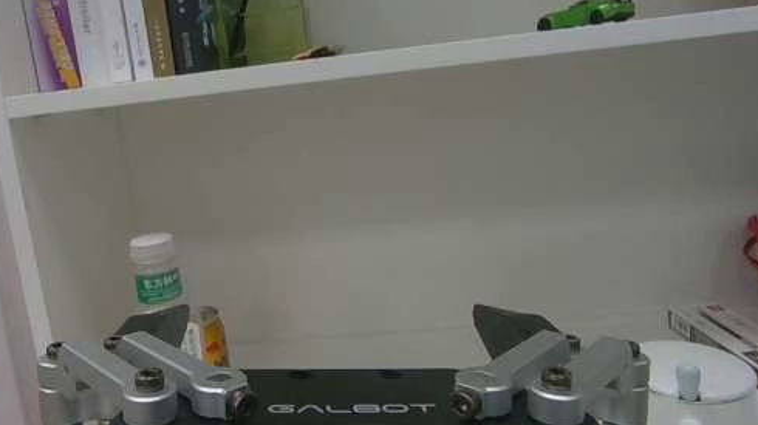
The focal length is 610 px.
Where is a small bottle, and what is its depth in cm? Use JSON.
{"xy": [152, 252], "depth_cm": 54.4}
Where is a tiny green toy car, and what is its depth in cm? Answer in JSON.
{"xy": [596, 10], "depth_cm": 50.3}
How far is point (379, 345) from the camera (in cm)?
76.5
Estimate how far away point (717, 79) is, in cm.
68.0
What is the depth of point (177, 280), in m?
0.561
